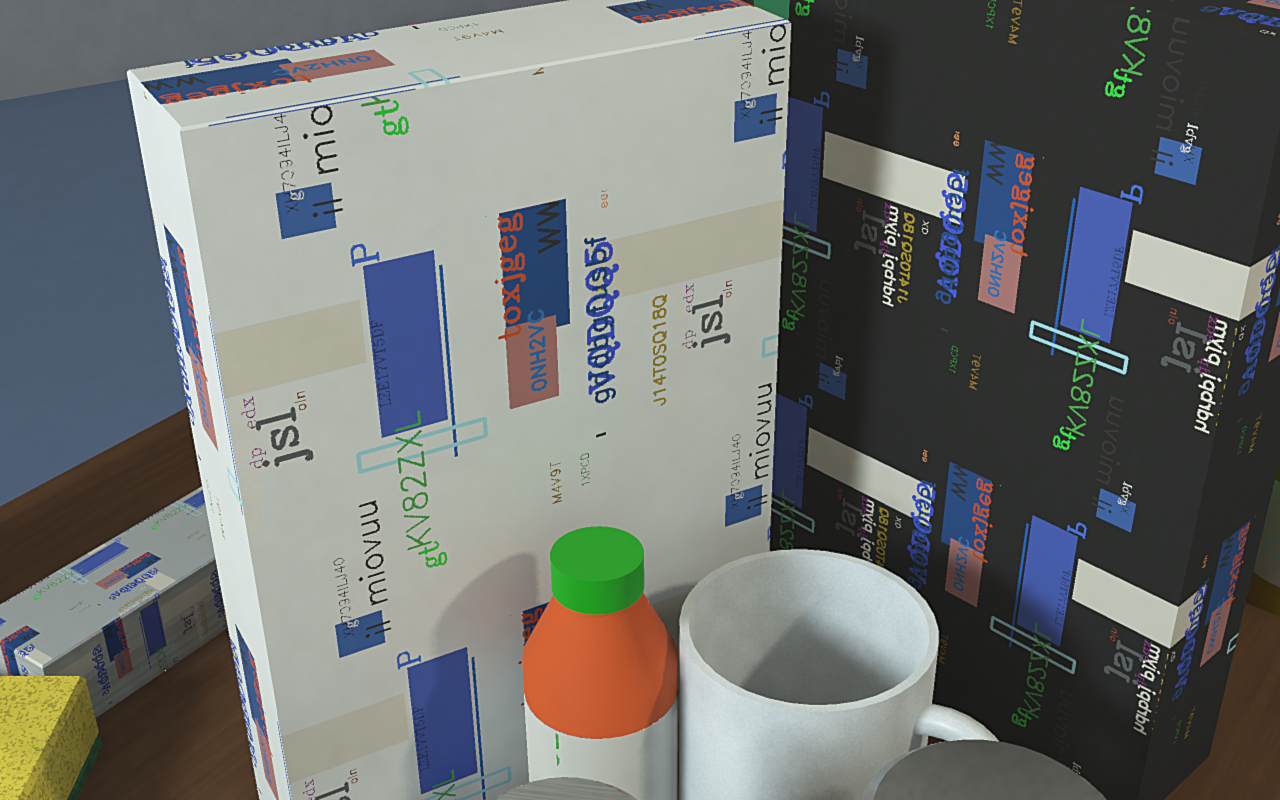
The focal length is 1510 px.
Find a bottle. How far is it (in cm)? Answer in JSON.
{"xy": [602, 672], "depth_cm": 48.0}
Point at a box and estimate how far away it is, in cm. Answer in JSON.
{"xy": [464, 352], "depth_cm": 46.4}
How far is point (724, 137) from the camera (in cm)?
47.8
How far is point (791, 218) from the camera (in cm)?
57.5
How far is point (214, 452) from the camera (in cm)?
46.8
